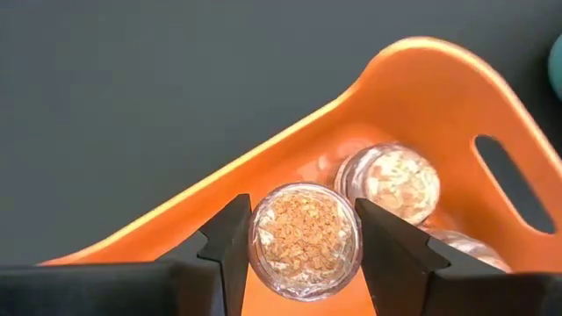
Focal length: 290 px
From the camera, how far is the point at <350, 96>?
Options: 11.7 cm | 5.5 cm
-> 11.7 cm
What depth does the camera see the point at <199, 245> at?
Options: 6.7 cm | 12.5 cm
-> 6.7 cm
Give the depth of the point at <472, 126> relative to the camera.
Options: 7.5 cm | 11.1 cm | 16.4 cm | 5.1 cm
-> 11.1 cm
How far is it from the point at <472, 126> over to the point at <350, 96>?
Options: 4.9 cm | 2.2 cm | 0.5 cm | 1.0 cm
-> 4.9 cm
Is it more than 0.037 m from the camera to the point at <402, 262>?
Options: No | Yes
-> Yes
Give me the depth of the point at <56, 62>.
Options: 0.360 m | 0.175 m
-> 0.175 m
